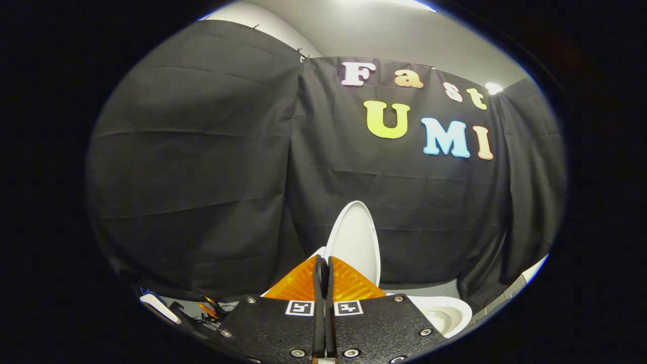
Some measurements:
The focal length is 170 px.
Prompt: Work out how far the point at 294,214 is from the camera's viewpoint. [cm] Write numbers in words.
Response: One hundred eight centimetres

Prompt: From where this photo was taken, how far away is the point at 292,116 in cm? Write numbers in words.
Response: One hundred two centimetres

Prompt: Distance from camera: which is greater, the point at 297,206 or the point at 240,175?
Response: The point at 297,206

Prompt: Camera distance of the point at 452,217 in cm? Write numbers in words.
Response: Ninety centimetres

